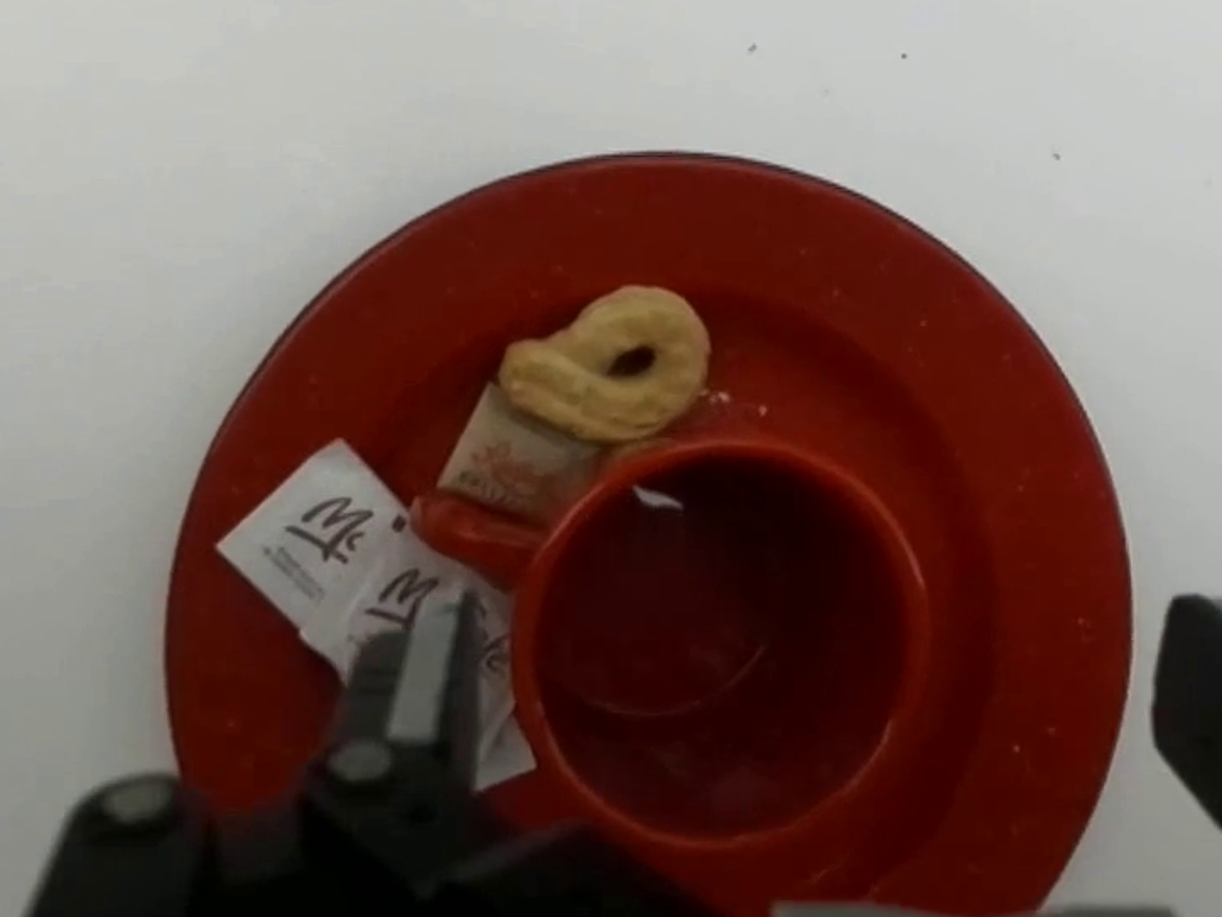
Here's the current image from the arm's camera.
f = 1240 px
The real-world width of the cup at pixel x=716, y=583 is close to 94 mm.
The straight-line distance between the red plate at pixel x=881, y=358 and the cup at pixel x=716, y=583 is 75 mm.
